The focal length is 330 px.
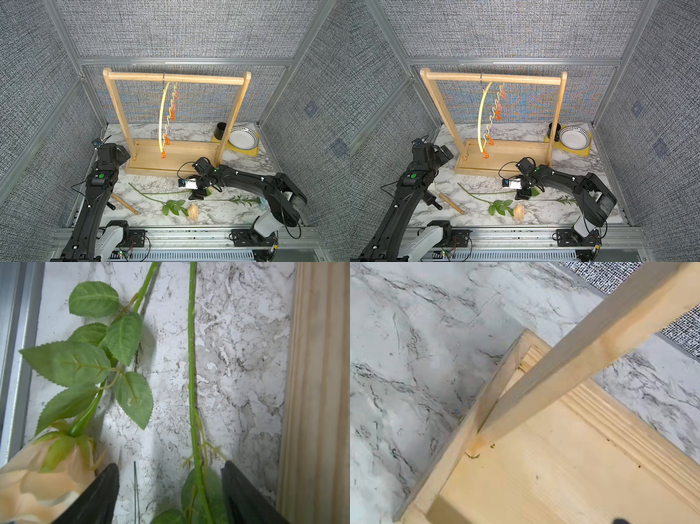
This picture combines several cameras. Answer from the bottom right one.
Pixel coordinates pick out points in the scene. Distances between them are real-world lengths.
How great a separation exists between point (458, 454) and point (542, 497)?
118 mm

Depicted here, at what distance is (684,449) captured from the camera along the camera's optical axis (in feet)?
1.646

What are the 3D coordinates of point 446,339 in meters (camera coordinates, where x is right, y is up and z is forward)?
(-0.095, 0.060, 0.381)

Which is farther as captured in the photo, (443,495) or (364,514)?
(443,495)

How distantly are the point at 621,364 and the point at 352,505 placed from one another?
1.266 feet

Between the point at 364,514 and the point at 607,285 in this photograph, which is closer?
the point at 364,514

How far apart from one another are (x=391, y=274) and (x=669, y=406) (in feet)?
1.345

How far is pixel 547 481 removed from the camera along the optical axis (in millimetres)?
380

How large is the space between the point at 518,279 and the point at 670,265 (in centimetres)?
34.4

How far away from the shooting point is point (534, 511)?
36.2cm

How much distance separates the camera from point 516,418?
26.3 cm

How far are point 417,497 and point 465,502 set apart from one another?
0.072m

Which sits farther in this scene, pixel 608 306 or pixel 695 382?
pixel 695 382

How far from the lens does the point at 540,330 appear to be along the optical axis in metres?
0.456

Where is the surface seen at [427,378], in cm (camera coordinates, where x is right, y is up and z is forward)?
(-11.0, 1.4, 35.3)

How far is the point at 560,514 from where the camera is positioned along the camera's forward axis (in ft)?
1.231

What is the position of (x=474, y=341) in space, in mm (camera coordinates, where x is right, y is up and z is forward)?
(-64, 61, 400)

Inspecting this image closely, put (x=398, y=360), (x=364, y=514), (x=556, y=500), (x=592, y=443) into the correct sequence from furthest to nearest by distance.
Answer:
(x=592, y=443) → (x=556, y=500) → (x=398, y=360) → (x=364, y=514)

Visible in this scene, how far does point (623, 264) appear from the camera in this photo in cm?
54.3

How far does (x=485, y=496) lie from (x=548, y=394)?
158 millimetres

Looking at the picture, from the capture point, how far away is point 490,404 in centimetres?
32.3

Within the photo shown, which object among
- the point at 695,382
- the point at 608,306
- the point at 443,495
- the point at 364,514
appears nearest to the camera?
the point at 608,306

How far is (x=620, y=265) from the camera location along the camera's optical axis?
0.545 meters
